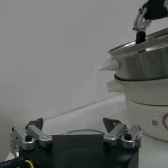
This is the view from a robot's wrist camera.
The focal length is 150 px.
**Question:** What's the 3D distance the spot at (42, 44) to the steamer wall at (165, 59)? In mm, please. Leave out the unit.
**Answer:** 503

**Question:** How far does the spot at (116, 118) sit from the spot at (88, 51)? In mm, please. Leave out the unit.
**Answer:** 309

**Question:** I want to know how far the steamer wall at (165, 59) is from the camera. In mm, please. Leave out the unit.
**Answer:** 272

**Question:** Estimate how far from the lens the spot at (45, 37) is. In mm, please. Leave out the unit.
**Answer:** 636

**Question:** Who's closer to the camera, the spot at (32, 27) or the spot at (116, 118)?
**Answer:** spot at (116, 118)

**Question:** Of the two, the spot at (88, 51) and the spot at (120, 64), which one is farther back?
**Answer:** spot at (88, 51)

